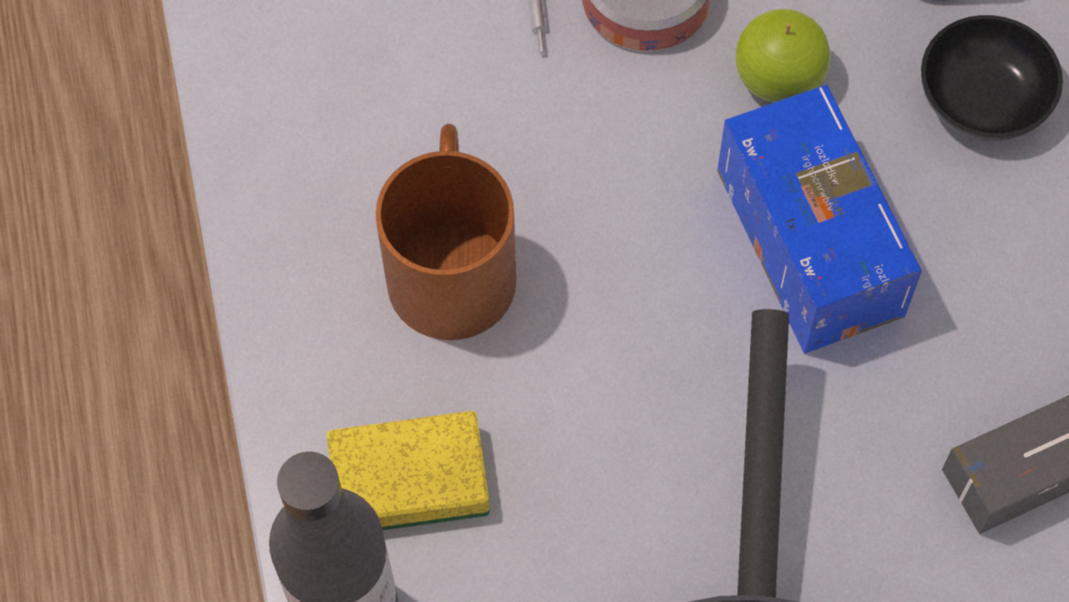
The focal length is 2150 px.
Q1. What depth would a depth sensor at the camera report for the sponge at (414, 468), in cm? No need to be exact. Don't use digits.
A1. One hundred twenty-six centimetres

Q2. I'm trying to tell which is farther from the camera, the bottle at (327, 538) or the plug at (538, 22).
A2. The plug

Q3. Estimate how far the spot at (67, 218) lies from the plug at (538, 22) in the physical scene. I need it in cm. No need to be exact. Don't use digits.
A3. One hundred one centimetres

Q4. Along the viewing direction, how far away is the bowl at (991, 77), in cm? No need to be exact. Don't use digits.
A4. One hundred thirty-nine centimetres

